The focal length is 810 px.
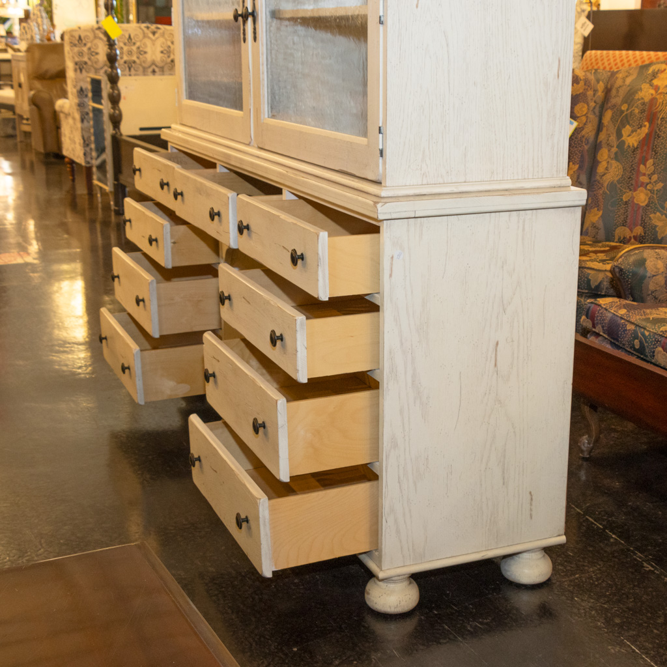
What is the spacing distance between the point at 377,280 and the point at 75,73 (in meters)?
5.57

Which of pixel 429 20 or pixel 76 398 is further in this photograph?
pixel 76 398

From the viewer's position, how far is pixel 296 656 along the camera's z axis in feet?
4.64

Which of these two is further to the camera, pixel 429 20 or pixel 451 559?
pixel 451 559

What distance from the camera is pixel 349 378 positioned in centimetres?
171

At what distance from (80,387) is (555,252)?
1777 millimetres

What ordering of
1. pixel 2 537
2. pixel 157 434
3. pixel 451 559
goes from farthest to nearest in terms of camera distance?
pixel 157 434 > pixel 2 537 > pixel 451 559

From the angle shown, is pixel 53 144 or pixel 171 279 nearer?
pixel 171 279

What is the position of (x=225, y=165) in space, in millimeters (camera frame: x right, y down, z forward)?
(-264, -411, 1993)

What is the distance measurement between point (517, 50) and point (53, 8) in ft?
36.7

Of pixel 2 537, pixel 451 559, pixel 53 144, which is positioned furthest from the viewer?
pixel 53 144

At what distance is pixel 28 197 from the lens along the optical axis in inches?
245

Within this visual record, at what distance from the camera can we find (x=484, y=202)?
53.9 inches

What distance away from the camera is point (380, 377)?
4.59 feet

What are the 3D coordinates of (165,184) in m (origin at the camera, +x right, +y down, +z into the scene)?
(-0.46, -0.41, 2.21)

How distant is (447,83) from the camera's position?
4.34ft

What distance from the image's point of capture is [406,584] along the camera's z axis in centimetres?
151

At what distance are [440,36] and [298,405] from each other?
0.65 meters

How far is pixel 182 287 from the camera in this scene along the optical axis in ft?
7.55

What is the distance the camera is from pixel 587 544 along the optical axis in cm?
177

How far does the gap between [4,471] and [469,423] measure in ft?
4.24

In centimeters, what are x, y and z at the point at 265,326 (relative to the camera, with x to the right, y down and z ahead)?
(-13, -1, 151)

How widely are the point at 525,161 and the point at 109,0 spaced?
396 cm
